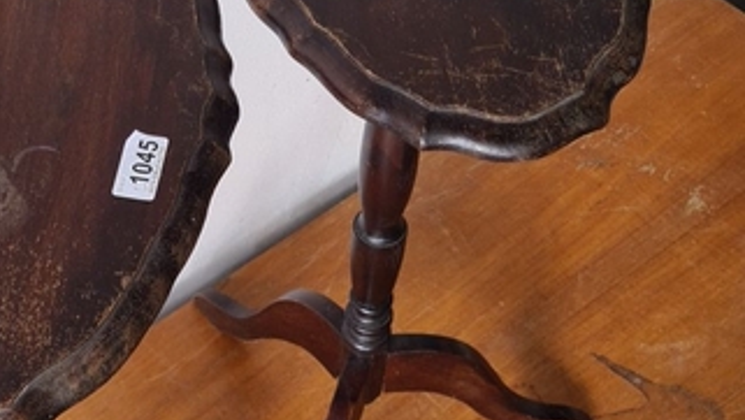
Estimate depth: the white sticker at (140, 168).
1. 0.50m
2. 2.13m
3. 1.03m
3

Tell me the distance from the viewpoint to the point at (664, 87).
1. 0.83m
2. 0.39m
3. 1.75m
3

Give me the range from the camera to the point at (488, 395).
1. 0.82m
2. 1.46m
2

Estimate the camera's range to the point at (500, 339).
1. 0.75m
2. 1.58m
2

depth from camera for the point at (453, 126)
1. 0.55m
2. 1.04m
2

